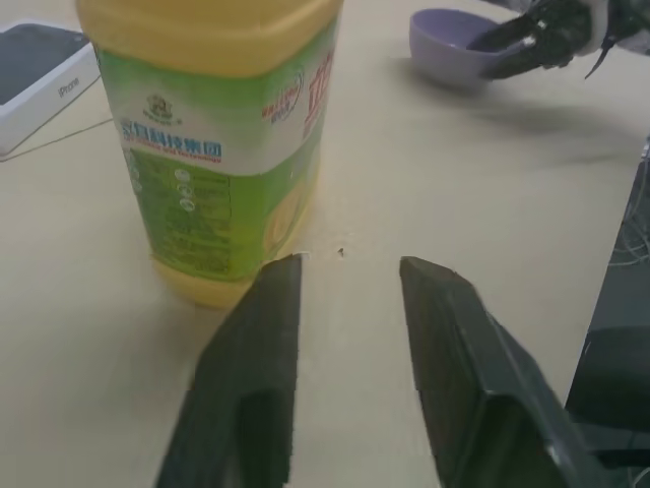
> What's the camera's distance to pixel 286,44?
Around 12.5 centimetres
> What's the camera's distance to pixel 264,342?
Around 6.7 centimetres
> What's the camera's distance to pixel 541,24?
Around 36.4 centimetres
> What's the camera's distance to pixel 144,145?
Around 14.8 centimetres
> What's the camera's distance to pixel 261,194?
Around 16.3 centimetres
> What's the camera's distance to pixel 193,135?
Around 13.9 centimetres
